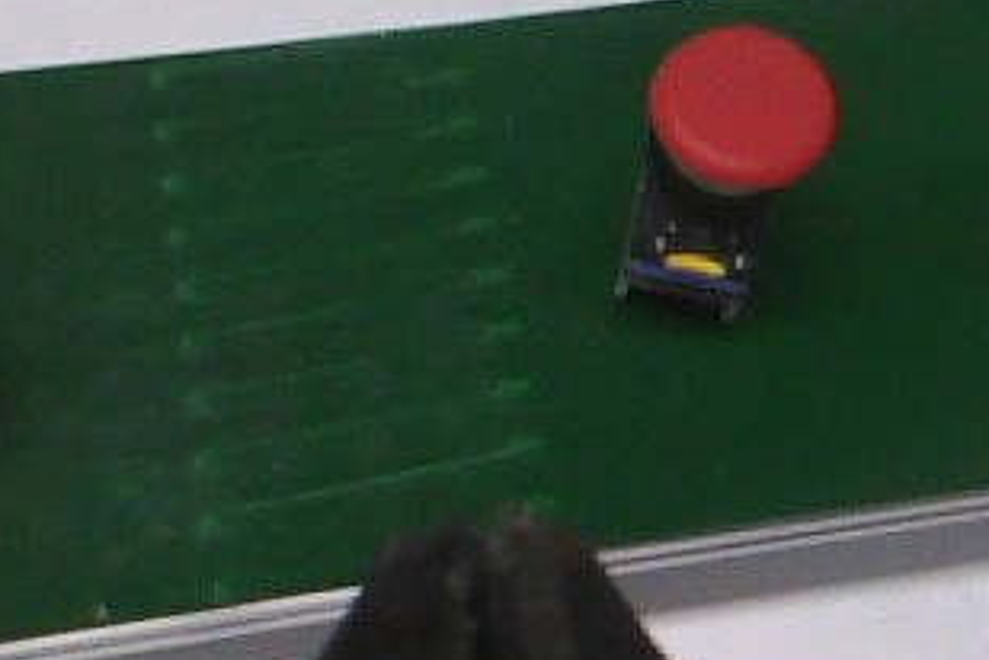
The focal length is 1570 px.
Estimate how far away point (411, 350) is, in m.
0.37
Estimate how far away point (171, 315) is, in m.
0.37
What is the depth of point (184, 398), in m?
0.36
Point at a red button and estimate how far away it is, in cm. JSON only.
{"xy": [744, 107], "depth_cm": 32.9}
